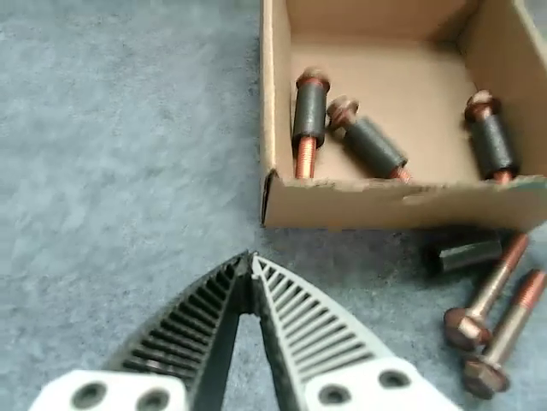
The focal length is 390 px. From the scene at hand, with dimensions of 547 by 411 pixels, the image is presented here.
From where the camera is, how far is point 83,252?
18.7cm

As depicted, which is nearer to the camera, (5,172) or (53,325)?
(53,325)

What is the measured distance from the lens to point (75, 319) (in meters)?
0.172

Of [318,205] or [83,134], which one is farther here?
[83,134]

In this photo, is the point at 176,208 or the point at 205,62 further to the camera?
the point at 205,62

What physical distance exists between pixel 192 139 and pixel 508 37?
0.198 meters

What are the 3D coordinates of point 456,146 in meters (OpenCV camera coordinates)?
(0.112, -0.036, 0.235)

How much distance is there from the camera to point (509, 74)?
23.0 cm

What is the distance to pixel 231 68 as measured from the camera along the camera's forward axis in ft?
0.833

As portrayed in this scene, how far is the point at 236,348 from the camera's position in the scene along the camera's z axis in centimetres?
17.2

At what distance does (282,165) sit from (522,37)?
0.167m

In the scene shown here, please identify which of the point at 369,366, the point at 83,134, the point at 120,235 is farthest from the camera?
the point at 83,134

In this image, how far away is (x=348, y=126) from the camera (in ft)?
0.715

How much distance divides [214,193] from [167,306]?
0.371ft

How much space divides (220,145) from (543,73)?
0.180m

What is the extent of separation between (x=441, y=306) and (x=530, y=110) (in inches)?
4.77

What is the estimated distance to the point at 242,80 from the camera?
9.81 inches

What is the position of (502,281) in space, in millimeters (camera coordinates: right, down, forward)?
(112, 36, 189)

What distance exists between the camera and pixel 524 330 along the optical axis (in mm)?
186

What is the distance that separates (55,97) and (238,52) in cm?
11.7

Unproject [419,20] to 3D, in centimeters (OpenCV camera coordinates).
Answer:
(10.0, -12.8, 26.6)

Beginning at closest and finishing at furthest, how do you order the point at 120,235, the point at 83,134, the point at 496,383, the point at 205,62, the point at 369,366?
1. the point at 369,366
2. the point at 496,383
3. the point at 120,235
4. the point at 83,134
5. the point at 205,62

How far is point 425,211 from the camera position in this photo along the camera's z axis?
0.186 m
